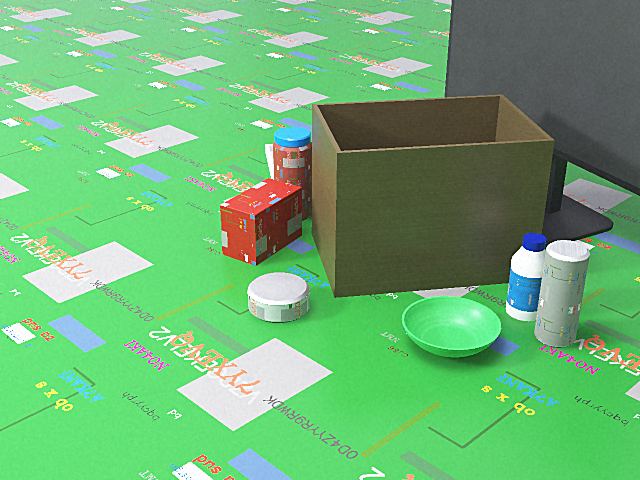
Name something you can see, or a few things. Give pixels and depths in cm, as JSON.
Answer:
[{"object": "bottle", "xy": [526, 278], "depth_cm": 116.2}, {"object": "bowl", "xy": [451, 325], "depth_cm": 117.1}]

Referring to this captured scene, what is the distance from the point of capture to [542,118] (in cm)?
141.5

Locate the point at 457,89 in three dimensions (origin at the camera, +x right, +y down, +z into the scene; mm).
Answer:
(251, -274, 1597)

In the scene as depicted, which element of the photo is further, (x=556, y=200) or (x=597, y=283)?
(x=556, y=200)

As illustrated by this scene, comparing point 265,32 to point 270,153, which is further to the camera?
point 265,32

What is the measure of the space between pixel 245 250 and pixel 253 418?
370 mm

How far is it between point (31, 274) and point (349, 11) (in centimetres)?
178.5

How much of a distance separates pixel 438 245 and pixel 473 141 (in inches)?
9.25

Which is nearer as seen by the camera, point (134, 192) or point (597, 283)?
point (597, 283)

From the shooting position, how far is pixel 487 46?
149.6 cm

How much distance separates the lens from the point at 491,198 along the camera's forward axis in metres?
1.21

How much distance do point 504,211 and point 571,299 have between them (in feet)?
0.59

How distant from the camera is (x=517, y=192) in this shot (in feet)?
3.98

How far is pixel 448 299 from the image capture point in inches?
46.54

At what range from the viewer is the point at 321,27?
103.27 inches

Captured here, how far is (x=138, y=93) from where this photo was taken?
205.3 centimetres

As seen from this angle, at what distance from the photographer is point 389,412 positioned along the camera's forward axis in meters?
1.01

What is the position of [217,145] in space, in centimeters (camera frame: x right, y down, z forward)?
(-20.6, -19.0, 176.1)
